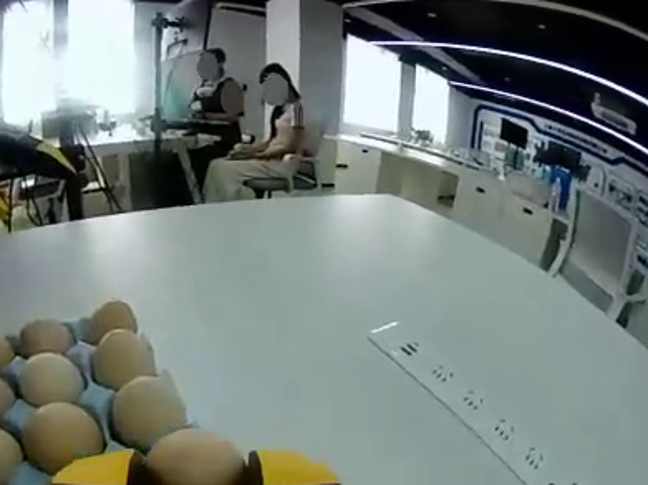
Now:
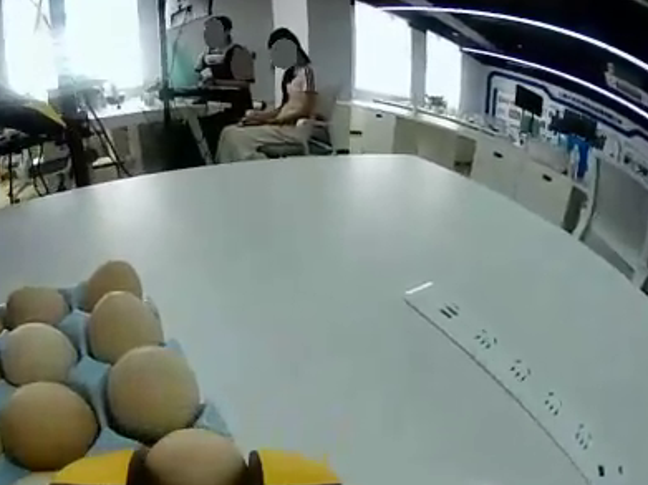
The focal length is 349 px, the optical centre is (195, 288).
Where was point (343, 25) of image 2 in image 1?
[334, 59]
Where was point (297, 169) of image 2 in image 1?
[283, 210]
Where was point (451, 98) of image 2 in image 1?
[437, 132]
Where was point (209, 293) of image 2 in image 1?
[195, 330]
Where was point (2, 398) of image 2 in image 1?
[23, 415]
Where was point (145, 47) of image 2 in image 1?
[139, 74]
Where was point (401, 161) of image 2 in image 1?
[384, 201]
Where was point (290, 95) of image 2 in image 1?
[278, 130]
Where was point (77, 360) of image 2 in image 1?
[85, 386]
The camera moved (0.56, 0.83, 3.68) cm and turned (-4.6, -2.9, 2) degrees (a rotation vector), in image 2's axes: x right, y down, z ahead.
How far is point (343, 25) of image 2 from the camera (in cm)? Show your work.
Same point in image 1: (334, 59)
Lens distortion: too large to triangulate
Depth by eye ≈ 306.9 cm
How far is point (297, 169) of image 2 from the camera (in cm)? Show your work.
Same point in image 1: (283, 210)
Lens distortion: too large to triangulate
Depth by eye ≈ 58.4 cm
